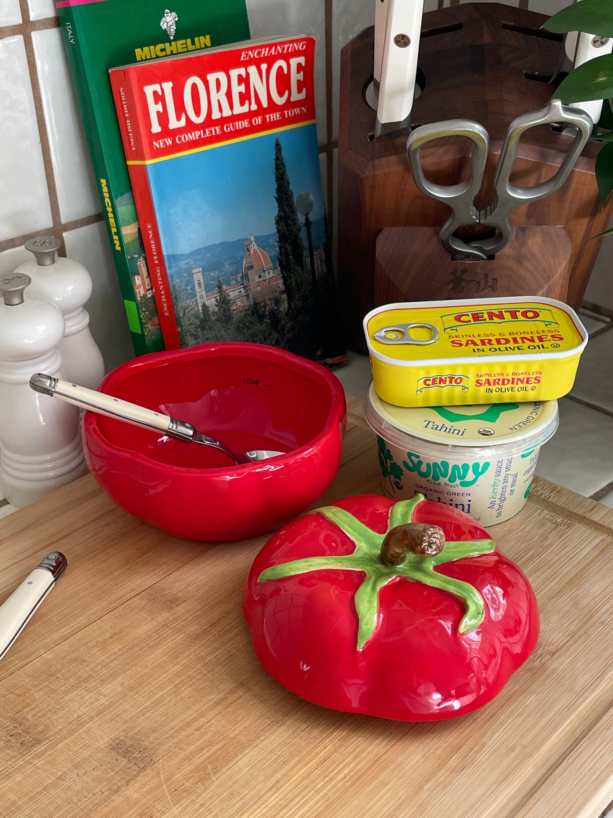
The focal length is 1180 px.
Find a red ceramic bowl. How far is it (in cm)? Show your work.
Pixel: (225, 414)
Edges: (88, 458), (345, 421)
Apparent size = sqrt((345 - 88)^2 + (458 - 421)^2) = 260 px
Real size: about 14.8 cm
Depth = focal length * real size / apparent size = 1180 * 14.8 / 260 = 67.2 cm
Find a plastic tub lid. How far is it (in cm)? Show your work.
Pixel: (465, 425)
Edges: (367, 420), (557, 428)
Apparent size = sqrt((557 - 367)^2 + (428 - 420)^2) = 190 px
Real size: about 10.0 cm
Depth = focal length * real size / apparent size = 1180 * 10.0 / 190 = 62.1 cm
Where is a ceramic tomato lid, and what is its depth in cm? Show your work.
Pixel: (390, 609)
Edges: (245, 590), (537, 629)
Apparent size = sqrt((537 - 245)^2 + (629 - 590)^2) = 295 px
Real size: about 13.5 cm
Depth = focal length * real size / apparent size = 1180 * 13.5 / 295 = 54.0 cm
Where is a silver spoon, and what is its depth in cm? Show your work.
Pixel: (137, 416)
Edges: (29, 380), (284, 453)
Apparent size = sqrt((284 - 29)^2 + (453 - 380)^2) = 265 px
Real size: about 13.9 cm
Depth = focal length * real size / apparent size = 1180 * 13.9 / 265 = 61.9 cm
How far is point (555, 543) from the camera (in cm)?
64.0
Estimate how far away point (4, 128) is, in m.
0.656
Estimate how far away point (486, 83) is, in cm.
68.6
